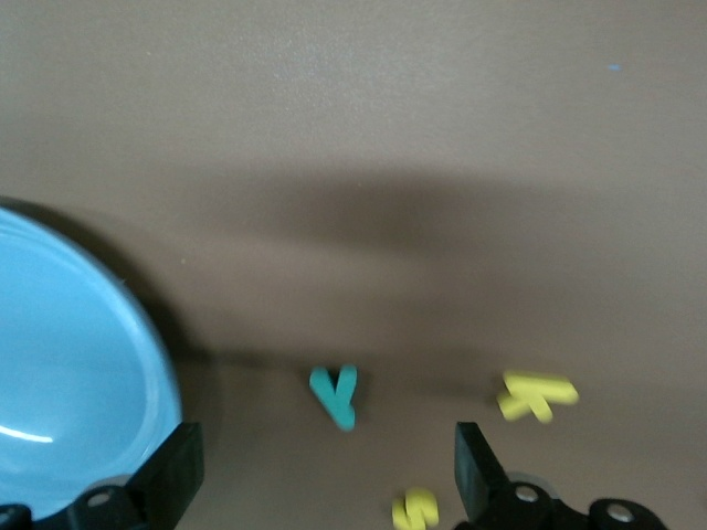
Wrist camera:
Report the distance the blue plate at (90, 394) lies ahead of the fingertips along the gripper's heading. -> 5.8cm
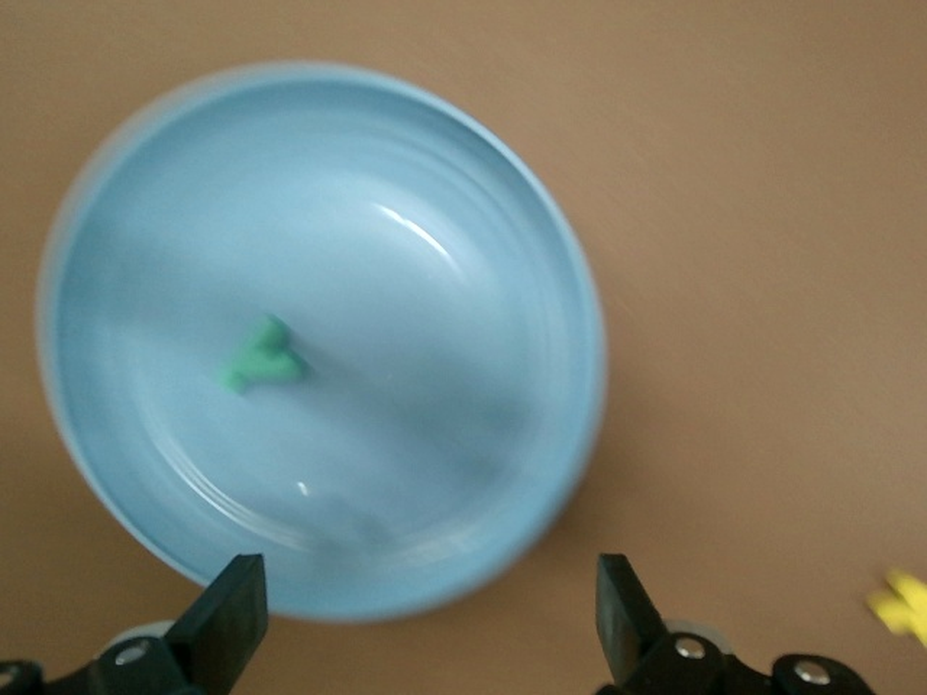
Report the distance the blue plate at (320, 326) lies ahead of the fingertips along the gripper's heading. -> 5.7cm
